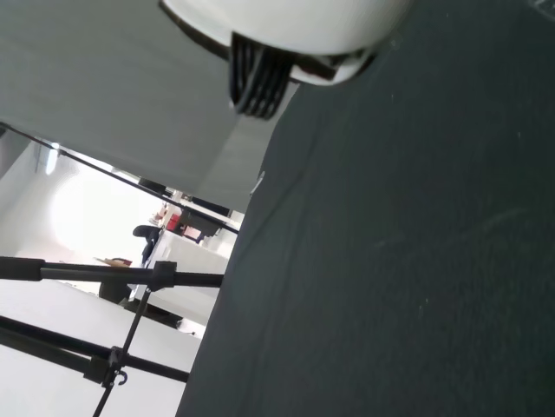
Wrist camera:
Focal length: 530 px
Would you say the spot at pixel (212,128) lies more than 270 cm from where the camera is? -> no
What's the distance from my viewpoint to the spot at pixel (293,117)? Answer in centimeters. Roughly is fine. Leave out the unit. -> 77
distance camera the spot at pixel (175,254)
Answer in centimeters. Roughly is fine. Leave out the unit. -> 259
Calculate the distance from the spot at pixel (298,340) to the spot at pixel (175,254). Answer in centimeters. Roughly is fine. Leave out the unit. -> 232
